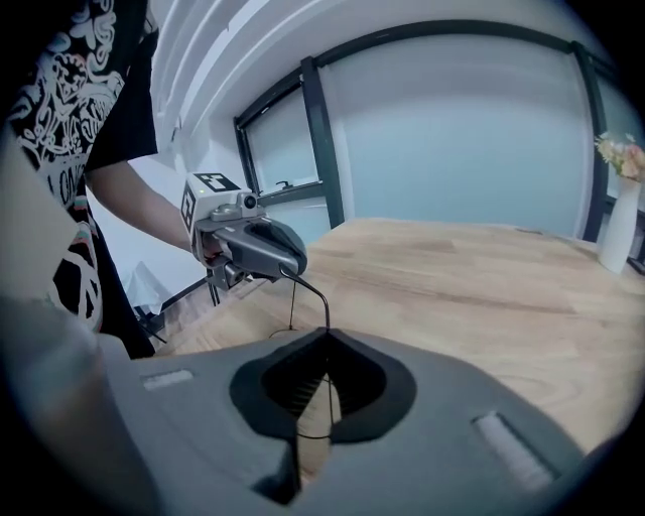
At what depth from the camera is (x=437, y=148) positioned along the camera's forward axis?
23.08 inches

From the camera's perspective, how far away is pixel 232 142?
3.717 feet

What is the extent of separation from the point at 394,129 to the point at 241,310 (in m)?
1.026

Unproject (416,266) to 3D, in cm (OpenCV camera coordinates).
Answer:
(17.2, 2.5, 26.1)

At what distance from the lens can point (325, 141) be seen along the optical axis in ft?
2.606

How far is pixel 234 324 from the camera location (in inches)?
7.98

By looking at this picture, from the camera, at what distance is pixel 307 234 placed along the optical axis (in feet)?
4.333

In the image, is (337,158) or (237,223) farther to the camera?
(337,158)

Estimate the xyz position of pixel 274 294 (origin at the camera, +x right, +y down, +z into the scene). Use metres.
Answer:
(-0.091, 0.075, 0.262)

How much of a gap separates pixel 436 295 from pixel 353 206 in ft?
2.973

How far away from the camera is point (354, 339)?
9.5cm

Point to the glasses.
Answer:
[327, 302]

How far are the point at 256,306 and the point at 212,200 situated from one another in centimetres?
17.7

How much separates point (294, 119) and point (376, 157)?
675mm

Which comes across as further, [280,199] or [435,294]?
[280,199]

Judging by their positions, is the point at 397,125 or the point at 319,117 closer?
the point at 397,125

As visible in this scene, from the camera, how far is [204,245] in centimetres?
15.9

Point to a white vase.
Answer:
[617, 241]

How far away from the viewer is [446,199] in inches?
26.58
